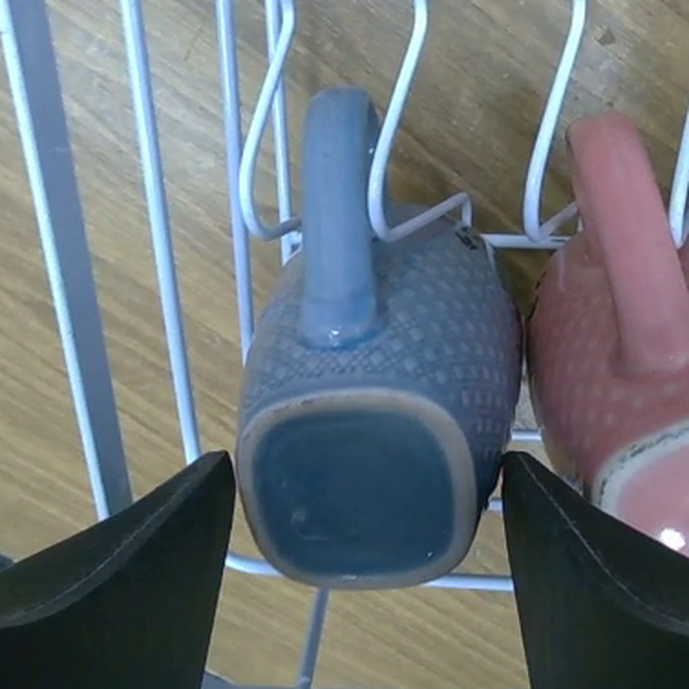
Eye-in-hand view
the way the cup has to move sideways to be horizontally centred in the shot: left.
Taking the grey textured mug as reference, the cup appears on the right side in the photo.
